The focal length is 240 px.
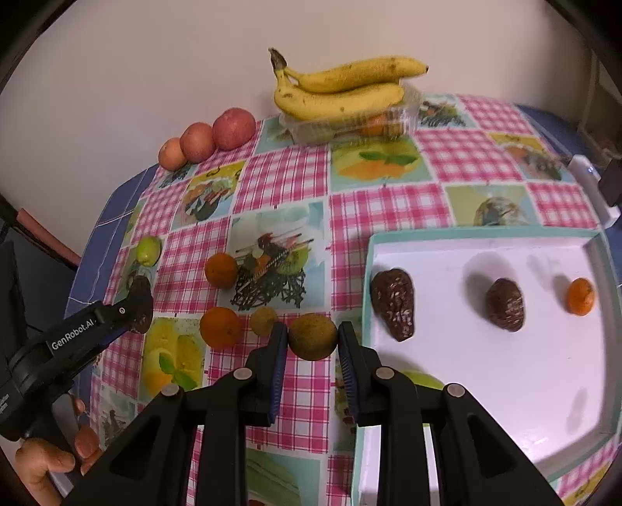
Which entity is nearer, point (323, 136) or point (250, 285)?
point (250, 285)

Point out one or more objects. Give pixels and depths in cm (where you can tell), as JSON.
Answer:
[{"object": "small orange", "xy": [580, 296]}, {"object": "clear plastic box", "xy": [350, 125]}, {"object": "green apple", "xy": [149, 250], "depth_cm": 28.4}, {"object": "white tray", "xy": [486, 374], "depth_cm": 13.8}, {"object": "round brownish-green fruit", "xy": [313, 337], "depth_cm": 11.6}, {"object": "smaller dark fruit", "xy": [505, 299], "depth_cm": 13.5}]

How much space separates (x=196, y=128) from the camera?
1.146 ft

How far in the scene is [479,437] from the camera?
4.5 cm

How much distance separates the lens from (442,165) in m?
0.229

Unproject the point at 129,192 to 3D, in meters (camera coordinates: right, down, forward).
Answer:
(-0.483, -0.200, 0.481)

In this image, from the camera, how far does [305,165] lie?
0.290m

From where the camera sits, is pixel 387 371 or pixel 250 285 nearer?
pixel 387 371

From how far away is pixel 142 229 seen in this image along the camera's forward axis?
0.358 metres

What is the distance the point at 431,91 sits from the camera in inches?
12.11

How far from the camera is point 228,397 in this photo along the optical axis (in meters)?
0.066

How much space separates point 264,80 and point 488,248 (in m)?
0.443

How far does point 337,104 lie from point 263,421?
0.306m

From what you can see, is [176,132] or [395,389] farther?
[176,132]

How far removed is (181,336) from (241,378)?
0.681 ft

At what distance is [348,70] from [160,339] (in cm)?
41.9

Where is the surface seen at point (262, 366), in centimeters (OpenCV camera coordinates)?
(-1.9, 3.9, 8.7)

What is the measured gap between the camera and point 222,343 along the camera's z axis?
195 mm
